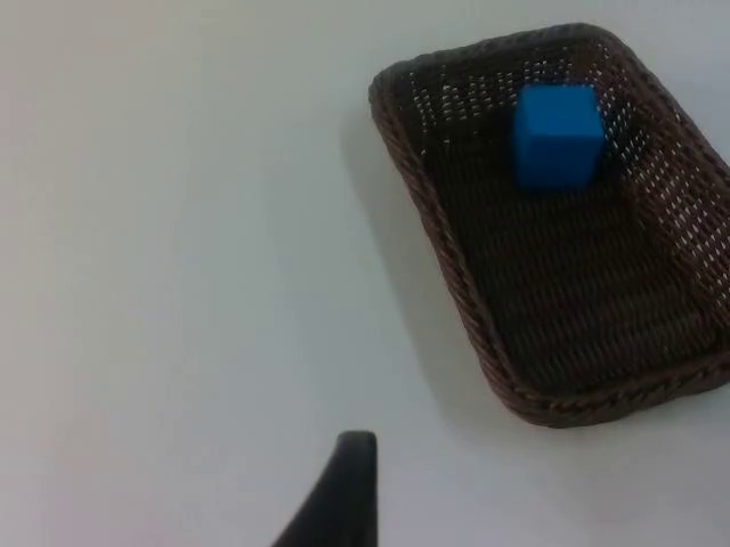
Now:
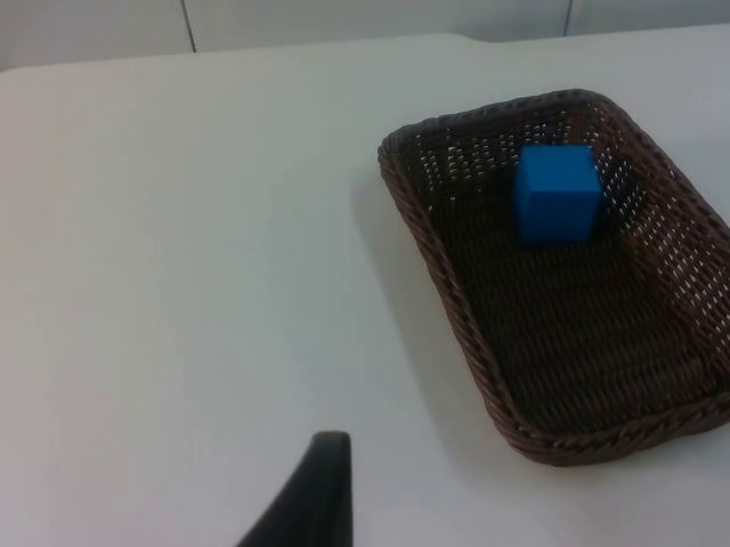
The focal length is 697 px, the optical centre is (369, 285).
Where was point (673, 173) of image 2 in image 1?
[679, 117]
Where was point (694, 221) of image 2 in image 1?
[699, 169]
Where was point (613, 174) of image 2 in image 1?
[615, 117]
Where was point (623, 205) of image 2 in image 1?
[625, 150]
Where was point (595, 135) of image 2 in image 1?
[598, 73]
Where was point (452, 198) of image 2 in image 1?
[446, 142]
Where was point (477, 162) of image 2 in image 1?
[473, 102]
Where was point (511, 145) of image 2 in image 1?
[509, 83]
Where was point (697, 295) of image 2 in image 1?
[699, 246]
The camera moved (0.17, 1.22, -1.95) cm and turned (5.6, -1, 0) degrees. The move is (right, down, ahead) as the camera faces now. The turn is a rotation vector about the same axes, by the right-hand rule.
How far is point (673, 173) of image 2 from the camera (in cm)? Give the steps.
Match in image 1: (679, 117)
Lens distortion: small
With the camera's turn undone = (679, 117) rotated by (-5.6, 1, 0) degrees = (688, 187)
Disparity in x = 688 - 673 = 15 px
Pixels from centre = 688 - 369 = 319 px
Depth = (focal length * move right - pixels from centre * move ahead) / disparity = (697 * 0.17 - 319 * (-1.95)) / 15 = (118.49 - (-622.05)) / 15 = 740.54 / 15 = 49.4 cm
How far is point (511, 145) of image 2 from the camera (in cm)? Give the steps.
Match in image 1: (509, 83)
Lens distortion: small
With the camera's turn undone = (509, 83) rotated by (-5.6, 1, 0) degrees = (518, 154)
Disparity in y = 154 - 145 = 9 px, too small to triangulate
Depth: about 56.2 cm
